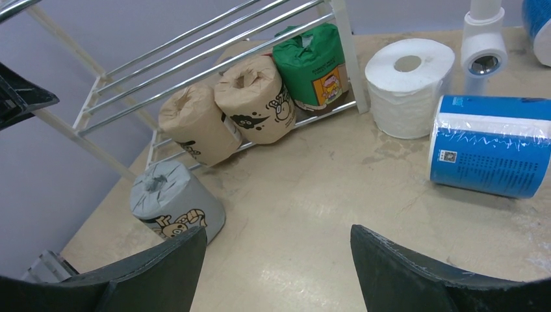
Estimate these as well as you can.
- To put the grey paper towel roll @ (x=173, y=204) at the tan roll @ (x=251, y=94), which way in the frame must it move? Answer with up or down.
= up
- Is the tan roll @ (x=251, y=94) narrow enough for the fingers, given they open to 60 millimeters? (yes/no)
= no
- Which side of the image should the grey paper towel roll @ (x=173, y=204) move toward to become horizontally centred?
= right
